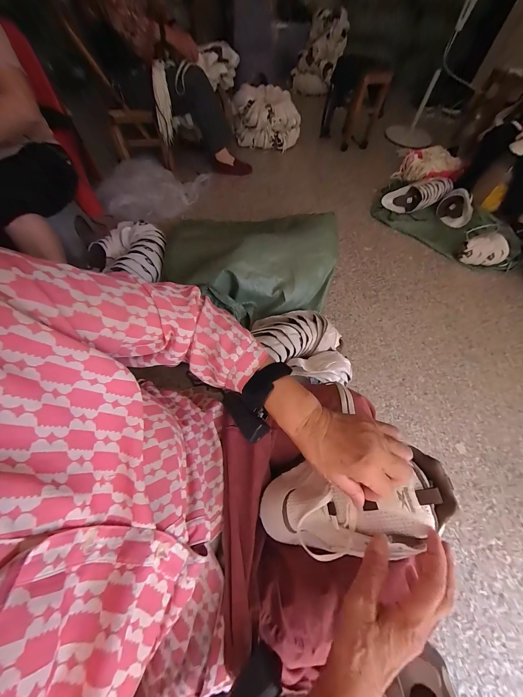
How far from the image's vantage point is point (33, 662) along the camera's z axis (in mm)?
139

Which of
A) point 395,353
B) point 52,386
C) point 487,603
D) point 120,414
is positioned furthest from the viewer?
point 395,353

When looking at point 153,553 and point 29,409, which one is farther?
point 153,553

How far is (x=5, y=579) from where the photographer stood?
0.132 m

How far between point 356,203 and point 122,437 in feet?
5.419

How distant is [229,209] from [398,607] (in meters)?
1.585

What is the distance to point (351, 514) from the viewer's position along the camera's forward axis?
0.306 m

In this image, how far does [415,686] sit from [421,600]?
625mm

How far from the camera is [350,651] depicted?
218mm

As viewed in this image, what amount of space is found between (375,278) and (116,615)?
1.308 meters

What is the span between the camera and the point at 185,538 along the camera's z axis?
0.240 meters

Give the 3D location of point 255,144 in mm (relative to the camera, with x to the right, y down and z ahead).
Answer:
(-35, -1261, 1545)

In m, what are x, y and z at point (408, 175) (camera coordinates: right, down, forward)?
(0.889, -1.046, 1.515)

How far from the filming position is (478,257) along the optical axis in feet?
3.986

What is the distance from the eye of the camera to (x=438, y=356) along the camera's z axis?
3.290 ft

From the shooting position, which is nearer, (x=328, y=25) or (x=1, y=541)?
(x=1, y=541)

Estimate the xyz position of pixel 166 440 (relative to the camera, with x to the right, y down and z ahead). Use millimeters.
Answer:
(-105, 101, 275)

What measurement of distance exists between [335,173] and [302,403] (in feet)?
5.494

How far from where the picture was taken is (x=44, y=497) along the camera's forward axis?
0.161 meters

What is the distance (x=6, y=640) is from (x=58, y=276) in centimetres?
22.4

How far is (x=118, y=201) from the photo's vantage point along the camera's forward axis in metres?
1.255

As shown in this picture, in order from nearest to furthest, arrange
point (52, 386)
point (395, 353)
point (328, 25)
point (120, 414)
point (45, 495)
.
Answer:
1. point (45, 495)
2. point (52, 386)
3. point (120, 414)
4. point (395, 353)
5. point (328, 25)

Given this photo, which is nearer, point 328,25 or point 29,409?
point 29,409
